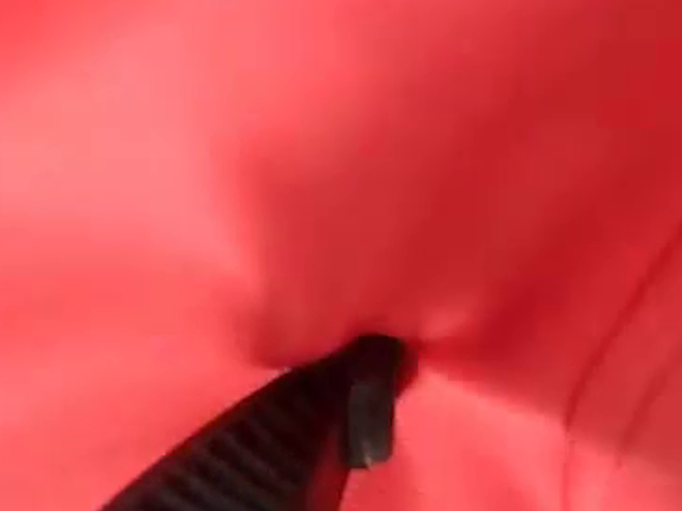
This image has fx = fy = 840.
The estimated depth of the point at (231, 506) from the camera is 4 in.
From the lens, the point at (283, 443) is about 4 in away.
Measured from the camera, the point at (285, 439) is 4 in away.
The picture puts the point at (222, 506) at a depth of 4 in.
